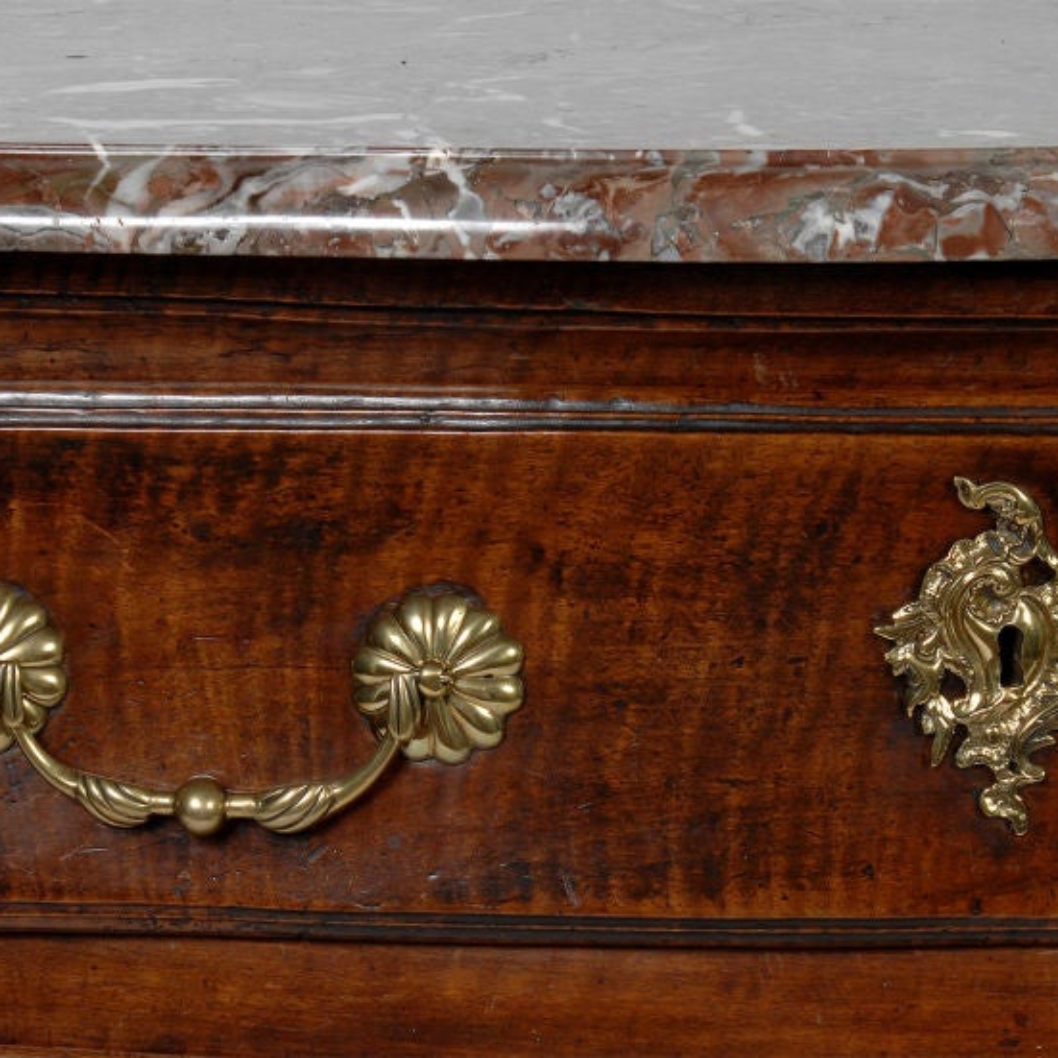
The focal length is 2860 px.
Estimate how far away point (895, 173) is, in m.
0.728
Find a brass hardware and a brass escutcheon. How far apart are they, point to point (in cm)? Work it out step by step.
Brass hardware: at (396, 676), depth ≈ 80.3 cm
Brass escutcheon: at (999, 648), depth ≈ 81.2 cm
Gap across the image ≈ 17.2 cm
Depth gap = 81.2 − 80.3 = 0.9 cm
Straight-line distance = √(gap across the image² + depth gap²) = √(17.2² + 0.9²) = 17.2 cm
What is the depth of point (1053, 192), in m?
0.726
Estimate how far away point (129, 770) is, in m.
0.829
